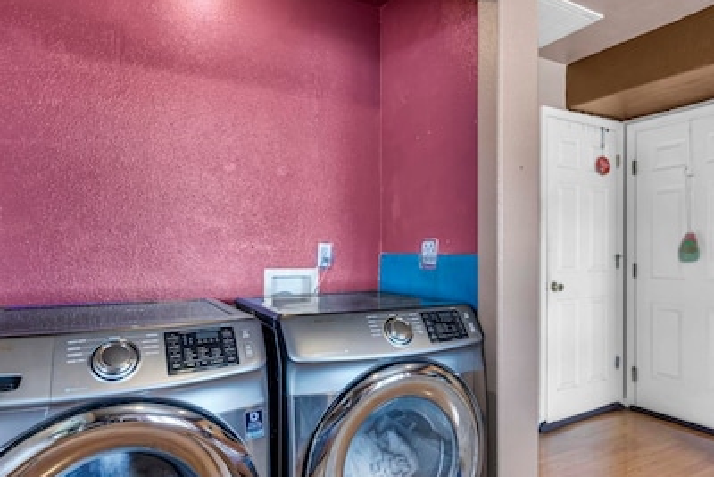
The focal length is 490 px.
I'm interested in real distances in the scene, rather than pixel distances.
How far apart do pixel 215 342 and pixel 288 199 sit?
0.97m

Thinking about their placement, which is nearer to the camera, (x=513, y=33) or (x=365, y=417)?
(x=365, y=417)

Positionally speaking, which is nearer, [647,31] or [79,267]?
[79,267]

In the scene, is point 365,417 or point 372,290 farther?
point 372,290

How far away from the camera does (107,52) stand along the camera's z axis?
1.77 metres

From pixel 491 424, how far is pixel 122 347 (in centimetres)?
113

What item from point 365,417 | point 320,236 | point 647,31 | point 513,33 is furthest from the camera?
point 647,31

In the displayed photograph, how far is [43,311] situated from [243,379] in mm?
757

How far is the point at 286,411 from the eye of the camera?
1233mm

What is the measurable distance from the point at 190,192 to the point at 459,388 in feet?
3.94

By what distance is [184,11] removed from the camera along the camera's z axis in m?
1.89

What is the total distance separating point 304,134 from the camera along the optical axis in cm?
211

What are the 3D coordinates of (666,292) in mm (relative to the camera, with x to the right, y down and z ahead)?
(2044, 358, 3174)

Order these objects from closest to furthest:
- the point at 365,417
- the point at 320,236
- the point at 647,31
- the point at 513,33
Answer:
the point at 365,417
the point at 513,33
the point at 320,236
the point at 647,31

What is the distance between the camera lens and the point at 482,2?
65.2 inches

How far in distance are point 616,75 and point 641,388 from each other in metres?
2.08

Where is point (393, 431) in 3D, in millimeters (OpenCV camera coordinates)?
(111, 580, 1447)

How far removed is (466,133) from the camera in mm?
1737

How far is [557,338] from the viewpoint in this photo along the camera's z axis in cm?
308

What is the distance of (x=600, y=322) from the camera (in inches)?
130

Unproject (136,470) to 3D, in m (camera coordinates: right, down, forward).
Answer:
(-0.49, 0.52, 1.09)

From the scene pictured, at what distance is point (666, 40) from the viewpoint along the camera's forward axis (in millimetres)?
2750

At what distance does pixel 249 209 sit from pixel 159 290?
0.45 m
